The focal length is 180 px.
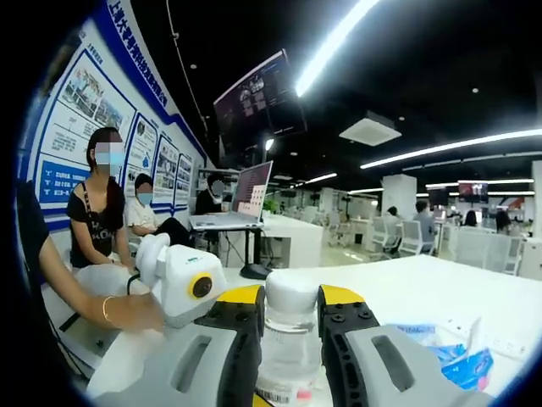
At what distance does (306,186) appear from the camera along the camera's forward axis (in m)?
5.169

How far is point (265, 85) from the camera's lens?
24.22 inches

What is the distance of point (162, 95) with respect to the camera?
1.653 m

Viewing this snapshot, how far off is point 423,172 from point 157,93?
6438mm

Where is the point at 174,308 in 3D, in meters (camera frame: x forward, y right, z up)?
(0.114, -0.098, -0.088)

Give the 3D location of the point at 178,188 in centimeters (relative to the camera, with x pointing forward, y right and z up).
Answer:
(313.3, -222.3, 36.2)

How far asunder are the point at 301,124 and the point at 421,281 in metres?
0.717

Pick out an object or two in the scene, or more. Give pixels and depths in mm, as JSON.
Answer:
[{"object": "laptop", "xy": [241, 197], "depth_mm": 839}]

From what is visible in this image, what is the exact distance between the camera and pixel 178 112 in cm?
238.1

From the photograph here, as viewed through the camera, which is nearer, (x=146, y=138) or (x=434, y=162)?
(x=146, y=138)

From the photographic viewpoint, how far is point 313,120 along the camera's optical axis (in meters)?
3.395

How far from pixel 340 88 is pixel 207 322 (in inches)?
119.95

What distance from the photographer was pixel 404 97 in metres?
2.063

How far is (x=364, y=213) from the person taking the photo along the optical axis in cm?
499.5

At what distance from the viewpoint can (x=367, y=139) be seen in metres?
3.355

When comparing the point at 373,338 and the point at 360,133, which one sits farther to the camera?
the point at 360,133

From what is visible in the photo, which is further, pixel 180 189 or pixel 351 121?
pixel 180 189

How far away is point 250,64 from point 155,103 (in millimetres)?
1379
